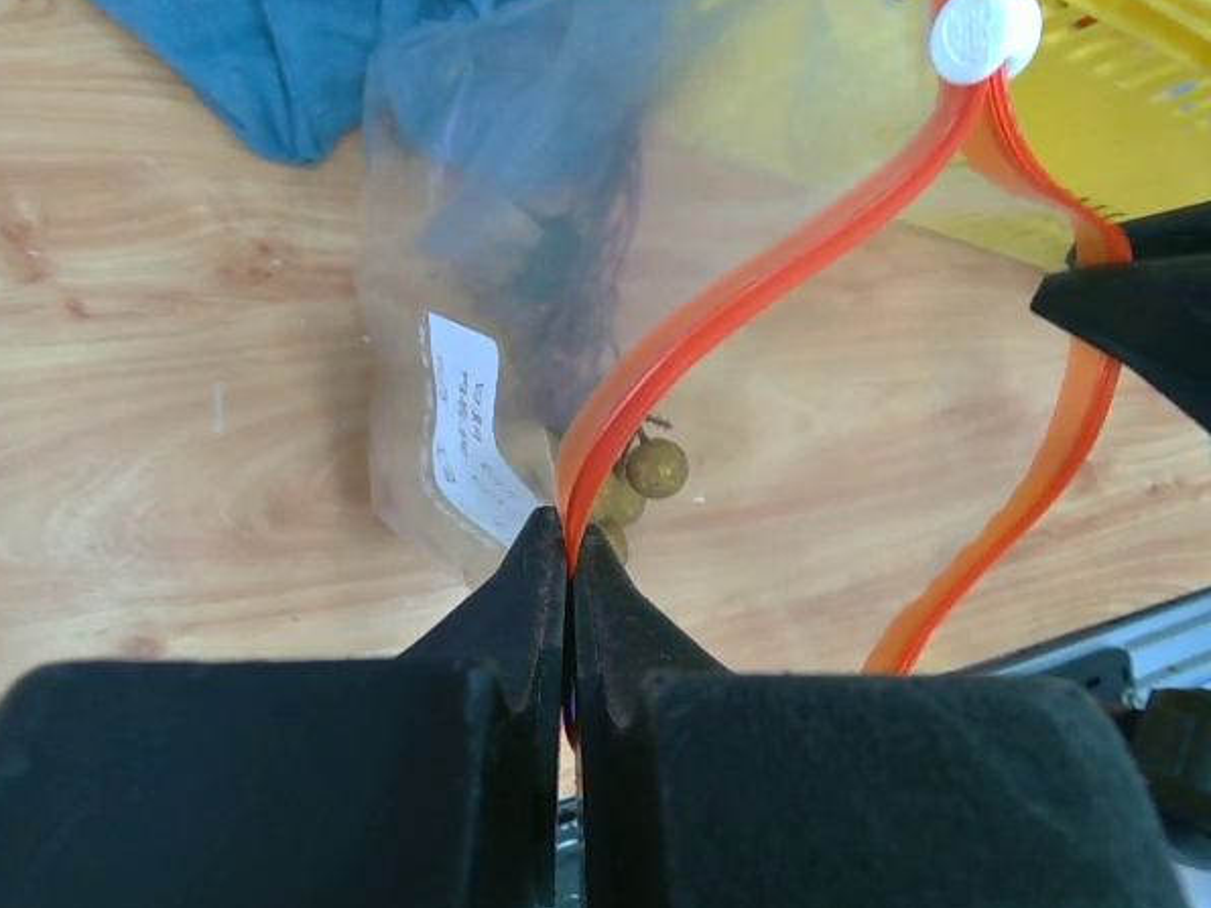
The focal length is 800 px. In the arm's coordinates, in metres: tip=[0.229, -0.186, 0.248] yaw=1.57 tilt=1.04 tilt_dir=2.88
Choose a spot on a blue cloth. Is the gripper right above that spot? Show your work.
Blue cloth: at (273, 31)
Where the gripper would land: (372, 528)
Gap right in the image ≈ -0.058 m
Gap up in the image ≈ 0.203 m
Image right, in the arm's axes = (cos(yaw), sin(yaw)) = (cos(1.57), sin(1.57)) = (0.001, 1.000)
Image up, in the arm's axes = (-sin(yaw), cos(yaw)) = (-1.000, 0.001)
Move = gap right × image right + gap up × image up = -0.058 × (0.001, 1.000) + 0.203 × (-1.000, 0.001) = (-0.203, -0.058) m
New position = tip + move = (0.229, -0.186) + (-0.203, -0.058) = (0.026, -0.244) m
Length of the move = √((-0.203)² + (-0.058)²) = 0.211 m
Lined up (within 0.02 m)? 0.211 ≥ 0.02, so no
